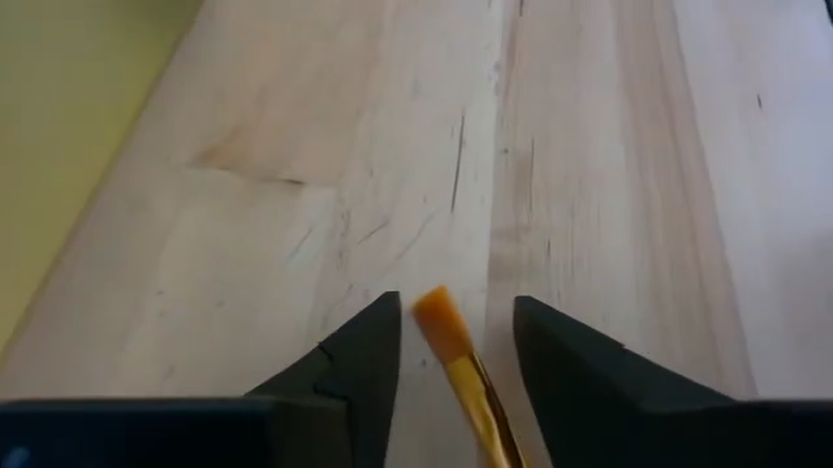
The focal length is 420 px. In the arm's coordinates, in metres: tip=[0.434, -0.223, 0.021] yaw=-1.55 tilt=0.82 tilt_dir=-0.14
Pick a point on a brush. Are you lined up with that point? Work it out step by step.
Brush: at (454, 351)
Spot straight below the gripper: (457, 314)
Gap right in the image ≈ -0.001 m
Gap up in the image ≈ -0.009 m
Image right, in the arm's axes = (cos(yaw), sin(yaw)) = (cos(-1.55), sin(-1.55)) = (0.021, -1.000)
Image up, in the arm's axes = (-sin(yaw), cos(yaw)) = (1.000, 0.021)
Move = gap right * image right + gap up * image up = -0.001 * (0.021, -1.000) + (-0.009) * (1.000, 0.021) = (-0.009, 0.001) m
Goal = tip + move = (0.434, -0.223) + (-0.009, 0.001) = (0.425, -0.222) m
Length of the move = sqrt((-0.009)^2 + 0.001^2) = 0.009 m
Lined up (within 0.02 m)? 0.009 < 0.02, so yes
